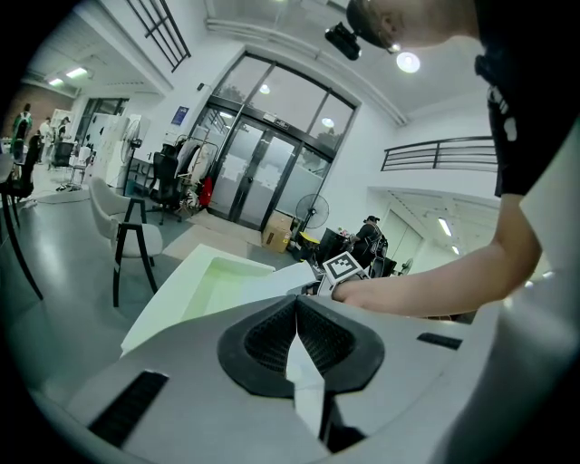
(1) Given 2 m, is the spot at pixel 311,190 nearer the camera than that? Format: JSON
Solution: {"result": false}
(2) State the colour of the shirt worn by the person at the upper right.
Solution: black
(3) In this picture, how far from the camera is the spot at pixel 381,137 (m)? Format: JSON
Solution: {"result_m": 3.10}
(4) Along the viewing direction, how far away is the tray @ 172,299 (m)? Format: JSON
Solution: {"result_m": 0.17}
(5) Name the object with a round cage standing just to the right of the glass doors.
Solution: an electric fan
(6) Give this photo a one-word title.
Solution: Workshop
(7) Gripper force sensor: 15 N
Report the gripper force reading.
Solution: 15 N
